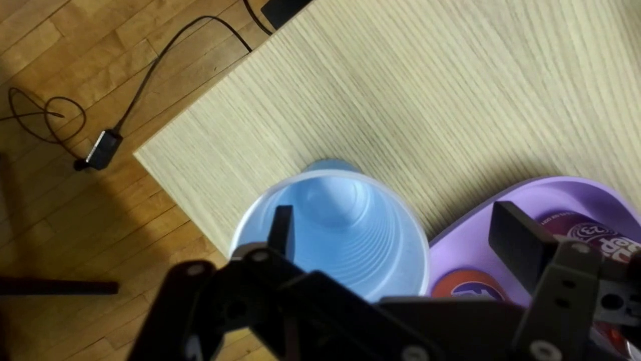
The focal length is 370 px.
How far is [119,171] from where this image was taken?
1046 millimetres

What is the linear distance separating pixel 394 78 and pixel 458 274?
0.515ft

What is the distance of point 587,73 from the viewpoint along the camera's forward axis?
25.6 cm

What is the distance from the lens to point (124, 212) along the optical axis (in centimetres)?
107.8

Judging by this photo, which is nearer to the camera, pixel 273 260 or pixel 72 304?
pixel 273 260

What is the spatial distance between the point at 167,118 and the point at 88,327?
750 millimetres

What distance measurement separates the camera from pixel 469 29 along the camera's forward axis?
25.0cm

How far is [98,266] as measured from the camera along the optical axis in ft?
3.694

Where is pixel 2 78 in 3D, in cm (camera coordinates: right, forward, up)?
(-87.2, 99.1, 26.5)

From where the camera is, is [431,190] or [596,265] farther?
[431,190]

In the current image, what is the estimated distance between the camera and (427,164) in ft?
0.902

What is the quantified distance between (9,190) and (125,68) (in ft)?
1.708

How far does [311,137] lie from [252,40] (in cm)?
76.3

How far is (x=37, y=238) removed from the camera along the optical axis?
1.109m

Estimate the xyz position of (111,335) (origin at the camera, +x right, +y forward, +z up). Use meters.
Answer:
(-0.690, 1.190, -0.517)

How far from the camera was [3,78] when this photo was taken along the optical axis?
3.252 ft

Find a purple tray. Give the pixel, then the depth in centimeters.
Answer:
(466, 240), 28.7 centimeters

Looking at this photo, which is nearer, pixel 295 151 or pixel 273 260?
pixel 273 260
